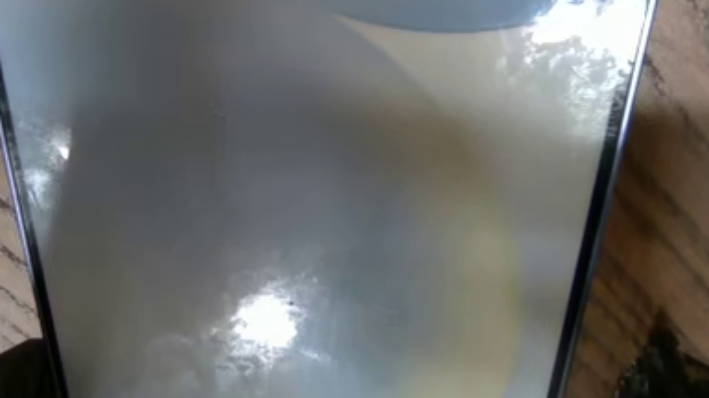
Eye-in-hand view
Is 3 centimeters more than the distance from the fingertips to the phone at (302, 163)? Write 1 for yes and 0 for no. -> 0
